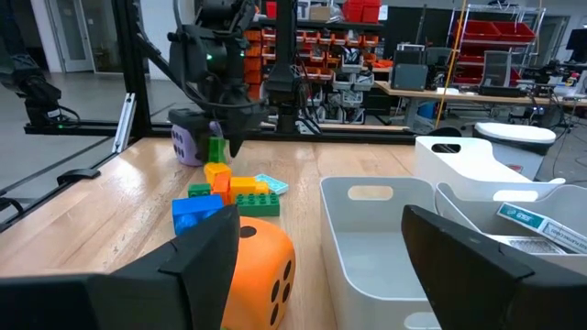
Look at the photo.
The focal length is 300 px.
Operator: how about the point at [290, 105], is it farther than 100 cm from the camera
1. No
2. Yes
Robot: 1. No
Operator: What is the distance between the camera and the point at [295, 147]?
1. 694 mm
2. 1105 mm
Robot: 1. 694 mm
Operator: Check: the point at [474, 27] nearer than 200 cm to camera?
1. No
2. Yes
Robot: 1. No
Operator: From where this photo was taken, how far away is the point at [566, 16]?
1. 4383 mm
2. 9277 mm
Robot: 1. 4383 mm
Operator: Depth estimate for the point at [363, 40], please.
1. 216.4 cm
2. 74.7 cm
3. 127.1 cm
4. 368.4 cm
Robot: 1. 216.4 cm
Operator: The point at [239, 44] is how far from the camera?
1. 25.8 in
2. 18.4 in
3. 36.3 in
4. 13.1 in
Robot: 2. 18.4 in
